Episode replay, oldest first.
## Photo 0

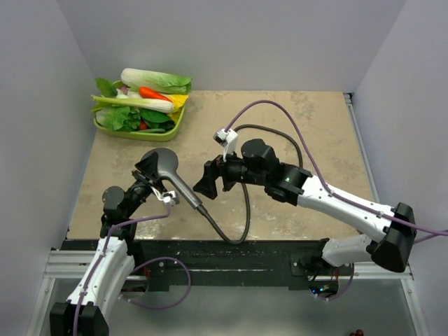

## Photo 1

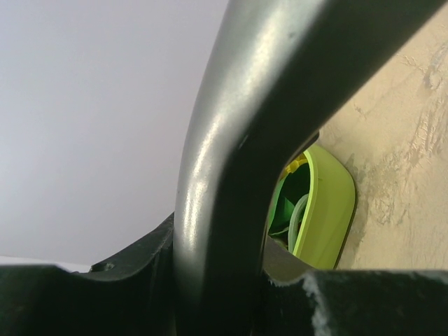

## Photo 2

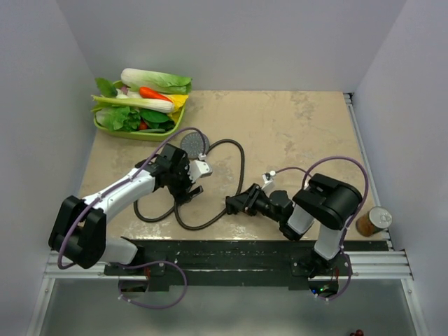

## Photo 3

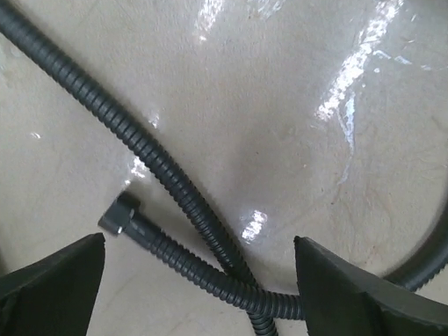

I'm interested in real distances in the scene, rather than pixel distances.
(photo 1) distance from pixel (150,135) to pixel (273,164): 59.3 cm.
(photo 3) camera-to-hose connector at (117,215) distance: 18.5 cm.
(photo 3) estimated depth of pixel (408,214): 18.8 cm.
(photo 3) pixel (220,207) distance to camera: 19.3 cm.
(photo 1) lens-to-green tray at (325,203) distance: 35.4 cm.
